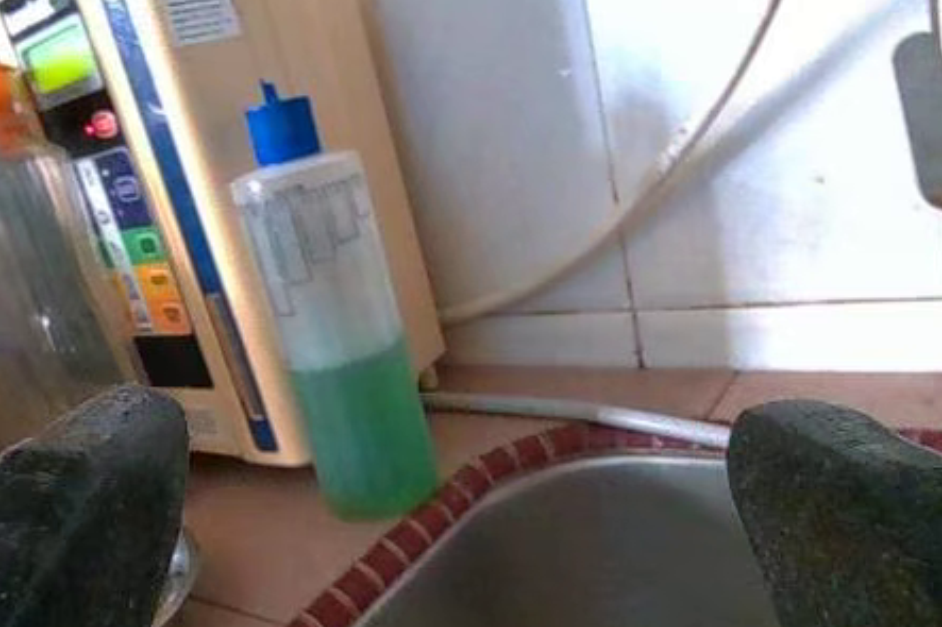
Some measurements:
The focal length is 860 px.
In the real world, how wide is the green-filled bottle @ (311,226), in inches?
My estimate is 2.1 in.

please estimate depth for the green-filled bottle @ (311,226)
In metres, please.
Looks like 0.361 m.

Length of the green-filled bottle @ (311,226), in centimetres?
20.2 cm, roughly.

